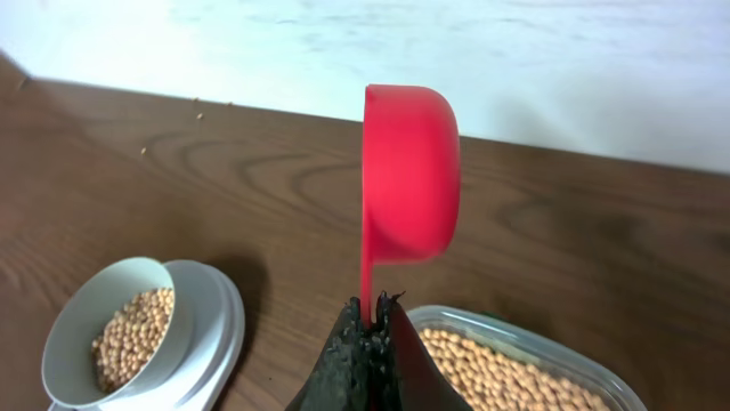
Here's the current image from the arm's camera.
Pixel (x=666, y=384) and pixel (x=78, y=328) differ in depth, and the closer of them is pixel (x=666, y=384).
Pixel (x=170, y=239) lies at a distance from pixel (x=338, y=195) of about 22 centimeters.
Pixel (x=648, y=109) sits 31 centimeters from the camera.
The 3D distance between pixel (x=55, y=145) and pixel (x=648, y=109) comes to 85 centimeters.
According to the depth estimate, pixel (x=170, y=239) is 45 centimeters from the camera.
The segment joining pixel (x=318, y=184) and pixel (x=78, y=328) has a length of 27 centimeters.
